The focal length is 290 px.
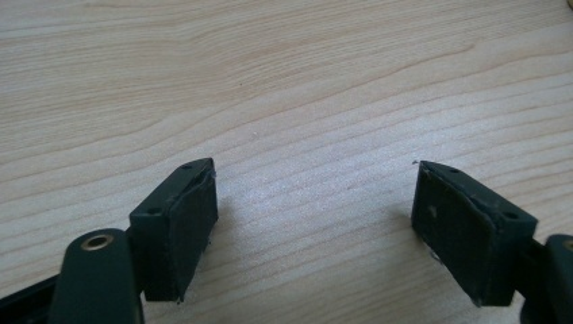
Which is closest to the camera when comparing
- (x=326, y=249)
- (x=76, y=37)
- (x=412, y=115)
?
(x=326, y=249)

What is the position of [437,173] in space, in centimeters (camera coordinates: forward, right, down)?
(8.5, 4.4, 0.3)

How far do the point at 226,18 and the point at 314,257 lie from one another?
0.13 meters

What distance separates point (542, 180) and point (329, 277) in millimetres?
97

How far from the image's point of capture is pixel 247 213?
11.3 cm

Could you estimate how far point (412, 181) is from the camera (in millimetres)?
121

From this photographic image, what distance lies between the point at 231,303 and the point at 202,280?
0.01 metres

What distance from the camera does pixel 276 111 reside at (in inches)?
5.21

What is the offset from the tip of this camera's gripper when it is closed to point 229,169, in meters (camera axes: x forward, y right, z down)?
(0.006, -0.033, -0.005)

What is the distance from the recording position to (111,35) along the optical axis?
0.504 ft

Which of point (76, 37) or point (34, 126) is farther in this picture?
point (76, 37)

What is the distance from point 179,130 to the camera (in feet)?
0.41

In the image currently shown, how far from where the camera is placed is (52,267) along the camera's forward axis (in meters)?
0.10

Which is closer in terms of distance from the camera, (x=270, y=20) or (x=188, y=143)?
(x=188, y=143)

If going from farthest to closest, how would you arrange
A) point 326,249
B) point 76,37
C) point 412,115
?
point 76,37 > point 412,115 > point 326,249

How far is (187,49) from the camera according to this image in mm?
150

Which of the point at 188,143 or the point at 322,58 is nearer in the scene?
the point at 188,143

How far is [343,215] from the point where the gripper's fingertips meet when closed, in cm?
1.8

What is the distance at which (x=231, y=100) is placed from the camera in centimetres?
13.5

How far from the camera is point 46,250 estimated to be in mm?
105

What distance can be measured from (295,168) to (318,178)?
1.0 centimetres

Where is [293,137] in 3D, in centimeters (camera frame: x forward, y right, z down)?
(12.6, 0.3, -1.1)

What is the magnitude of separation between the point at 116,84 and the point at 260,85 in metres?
0.07

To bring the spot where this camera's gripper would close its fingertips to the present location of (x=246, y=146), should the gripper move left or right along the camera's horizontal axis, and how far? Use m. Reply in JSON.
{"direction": "left", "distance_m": 0.026}

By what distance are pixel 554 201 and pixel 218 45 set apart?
0.540 feet

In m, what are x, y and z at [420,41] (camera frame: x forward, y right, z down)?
(0.156, 0.072, -0.065)

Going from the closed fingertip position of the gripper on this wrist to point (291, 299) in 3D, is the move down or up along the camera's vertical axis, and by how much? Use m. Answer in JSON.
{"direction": "down", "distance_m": 0.040}
